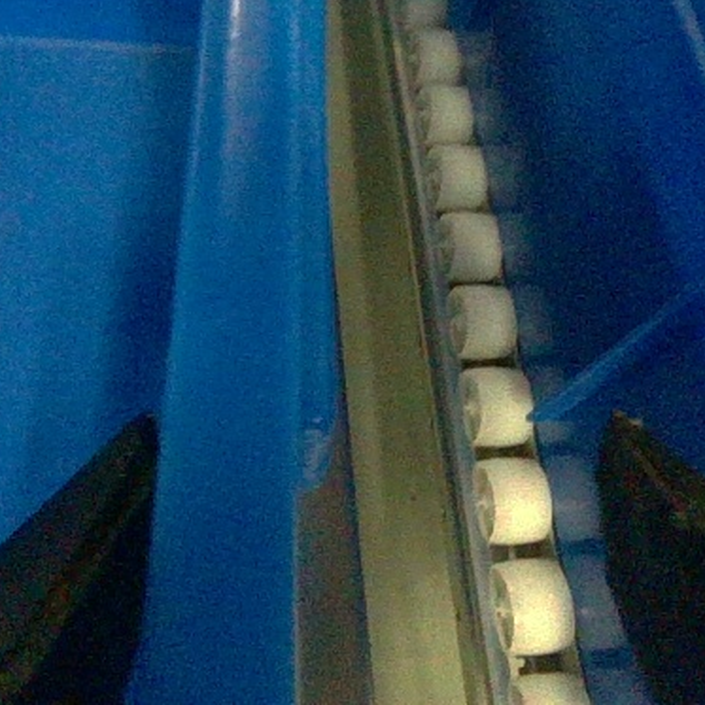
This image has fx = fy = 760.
1. Would the centre of the photo get closer to the white roller track seen at x=486, y=309 if the white roller track seen at x=486, y=309 were nudged slightly rightward?
no
2. If the white roller track seen at x=486, y=309 slid straight away from the gripper, which way would it move across this image, right or left?
right
